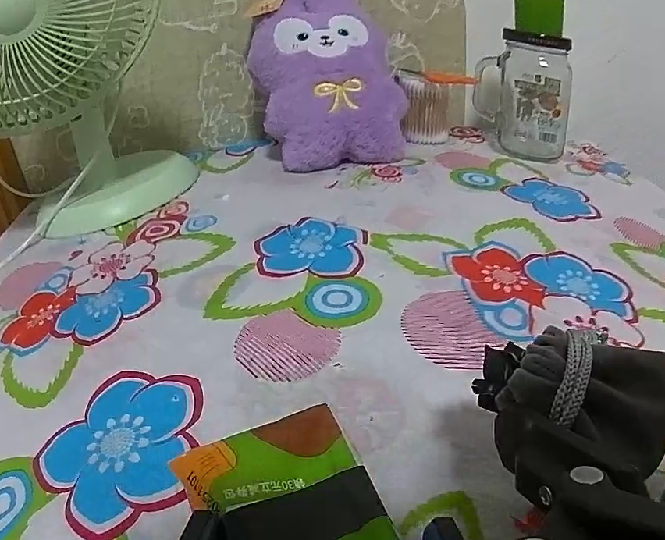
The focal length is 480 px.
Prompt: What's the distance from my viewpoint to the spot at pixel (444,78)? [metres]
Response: Maybe 0.462 m.

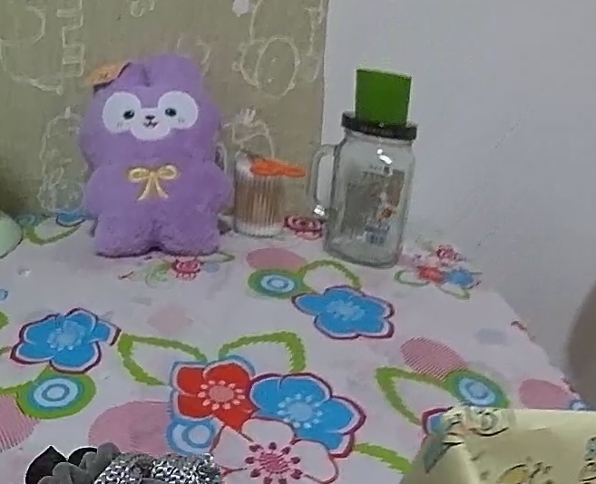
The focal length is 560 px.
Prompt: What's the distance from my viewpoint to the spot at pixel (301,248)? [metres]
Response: Maybe 0.570 m.

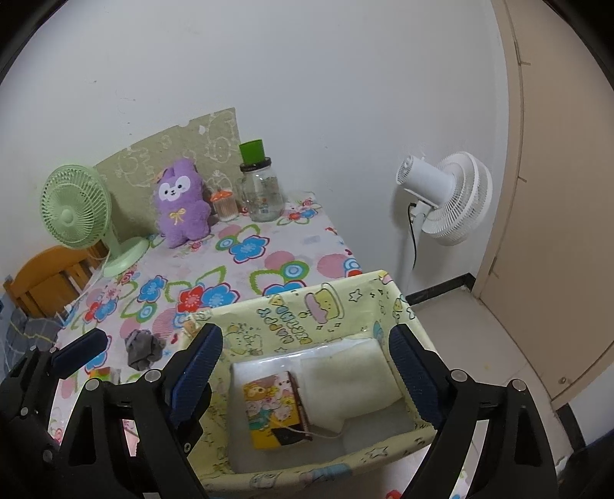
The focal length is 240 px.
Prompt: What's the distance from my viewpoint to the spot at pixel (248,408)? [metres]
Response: Maybe 0.186 m.

